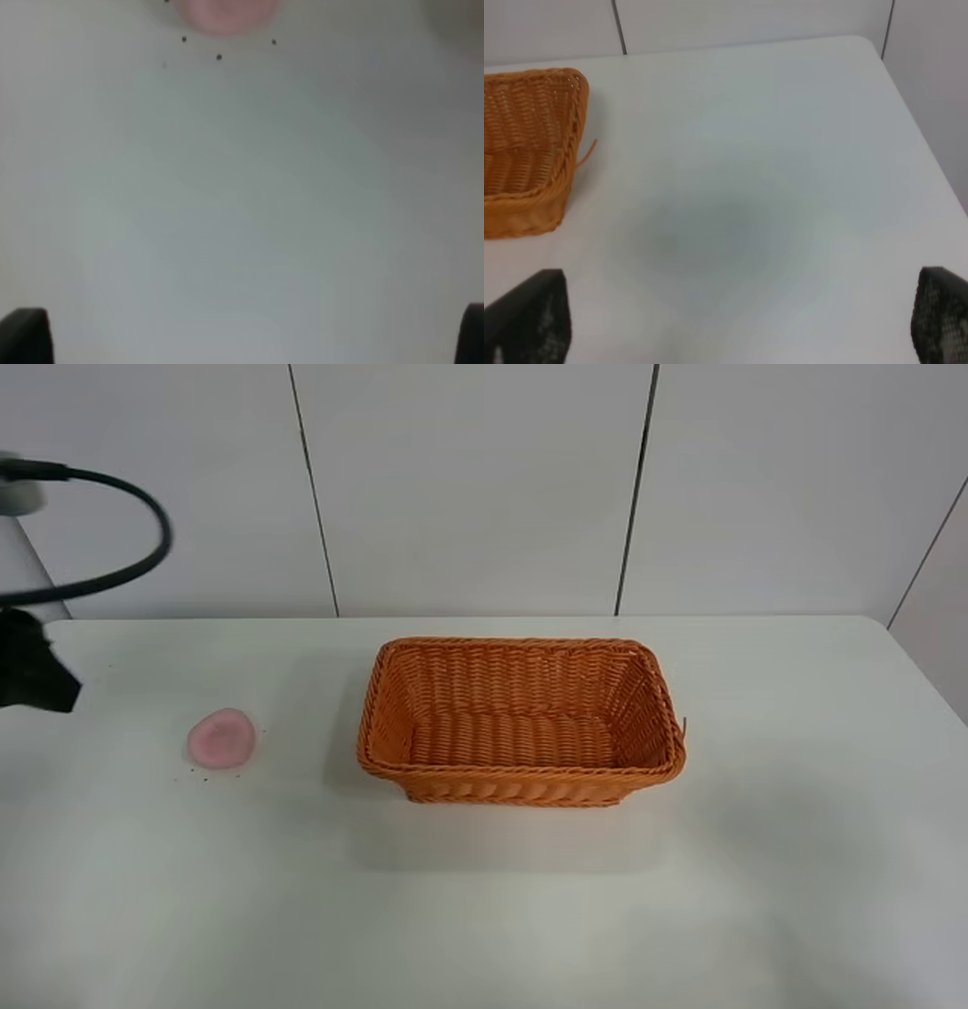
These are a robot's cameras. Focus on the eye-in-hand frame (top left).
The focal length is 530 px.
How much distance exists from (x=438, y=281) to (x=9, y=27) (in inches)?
13.23

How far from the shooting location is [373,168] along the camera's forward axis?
1.176 feet

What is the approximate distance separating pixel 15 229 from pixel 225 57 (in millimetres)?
182

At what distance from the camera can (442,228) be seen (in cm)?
35.6

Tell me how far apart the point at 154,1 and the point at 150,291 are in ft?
0.649

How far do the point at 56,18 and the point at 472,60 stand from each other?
0.287 meters

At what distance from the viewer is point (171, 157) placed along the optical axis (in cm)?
35.8

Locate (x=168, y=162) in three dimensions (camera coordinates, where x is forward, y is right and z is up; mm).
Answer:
(358, -50, 13)

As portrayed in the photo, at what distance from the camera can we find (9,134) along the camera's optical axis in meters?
0.358

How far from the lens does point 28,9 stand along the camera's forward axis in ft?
1.204

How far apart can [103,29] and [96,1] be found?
2.1 cm

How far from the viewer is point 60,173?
0.356m

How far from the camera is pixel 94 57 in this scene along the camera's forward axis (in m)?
0.364

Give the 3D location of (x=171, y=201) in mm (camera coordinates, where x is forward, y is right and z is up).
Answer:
(355, -47, -13)

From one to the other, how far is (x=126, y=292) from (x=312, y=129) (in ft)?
0.536

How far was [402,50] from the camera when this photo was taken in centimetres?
36.6

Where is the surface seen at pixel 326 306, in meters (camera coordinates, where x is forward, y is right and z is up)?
(0.351, 0.055, -0.080)

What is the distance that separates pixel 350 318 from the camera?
1.149 feet
